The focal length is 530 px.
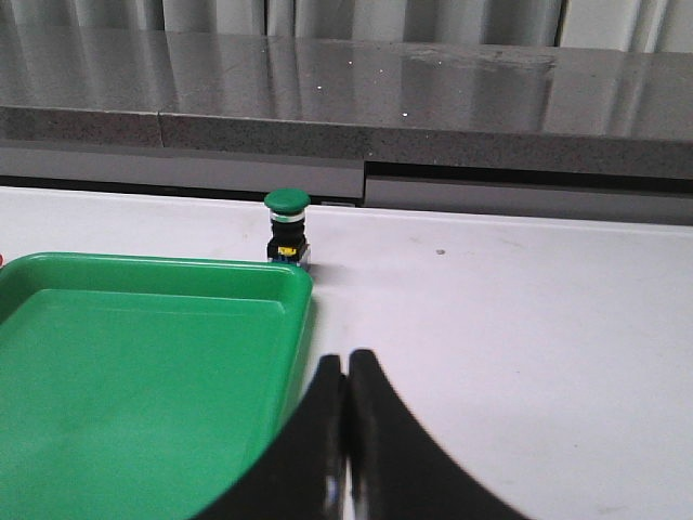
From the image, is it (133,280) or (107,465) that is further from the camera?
(133,280)

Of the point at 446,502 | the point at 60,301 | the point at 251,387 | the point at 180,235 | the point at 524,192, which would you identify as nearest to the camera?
the point at 446,502

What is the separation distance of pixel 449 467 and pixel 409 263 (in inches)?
17.05

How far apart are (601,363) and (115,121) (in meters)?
0.523

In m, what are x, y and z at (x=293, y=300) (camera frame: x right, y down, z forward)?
(-0.038, 0.042, 0.418)

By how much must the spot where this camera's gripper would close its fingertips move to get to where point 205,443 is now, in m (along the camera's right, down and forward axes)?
(-0.084, 0.083, 0.199)

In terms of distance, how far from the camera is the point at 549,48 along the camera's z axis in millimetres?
1031

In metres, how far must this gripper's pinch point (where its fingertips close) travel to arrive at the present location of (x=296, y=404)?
0.241

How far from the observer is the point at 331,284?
0.470 meters

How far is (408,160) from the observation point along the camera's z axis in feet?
1.865

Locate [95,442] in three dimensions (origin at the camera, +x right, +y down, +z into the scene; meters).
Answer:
(-0.144, 0.114, 0.314)

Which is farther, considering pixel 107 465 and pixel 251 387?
pixel 251 387

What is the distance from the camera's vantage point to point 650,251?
532 millimetres

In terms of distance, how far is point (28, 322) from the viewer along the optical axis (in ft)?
1.349

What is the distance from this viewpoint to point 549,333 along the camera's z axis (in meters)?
0.417

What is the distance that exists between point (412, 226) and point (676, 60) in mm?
730

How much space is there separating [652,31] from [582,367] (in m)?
0.922

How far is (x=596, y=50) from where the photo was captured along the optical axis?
3.370 feet

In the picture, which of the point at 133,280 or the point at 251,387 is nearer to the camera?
the point at 251,387

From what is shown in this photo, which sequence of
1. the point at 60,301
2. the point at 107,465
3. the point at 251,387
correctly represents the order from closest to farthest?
the point at 107,465, the point at 251,387, the point at 60,301

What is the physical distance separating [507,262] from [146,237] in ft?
1.163

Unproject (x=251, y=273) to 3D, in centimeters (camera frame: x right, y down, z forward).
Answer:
(-7.5, 2.1, 43.8)

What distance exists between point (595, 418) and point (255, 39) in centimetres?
89.9

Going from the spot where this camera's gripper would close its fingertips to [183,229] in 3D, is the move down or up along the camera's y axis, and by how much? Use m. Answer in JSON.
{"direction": "up", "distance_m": 0.051}

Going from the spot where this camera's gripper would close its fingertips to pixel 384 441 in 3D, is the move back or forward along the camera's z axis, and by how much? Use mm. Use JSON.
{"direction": "back", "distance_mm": 38}

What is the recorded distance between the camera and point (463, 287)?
1.539ft

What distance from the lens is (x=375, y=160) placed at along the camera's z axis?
1.879ft
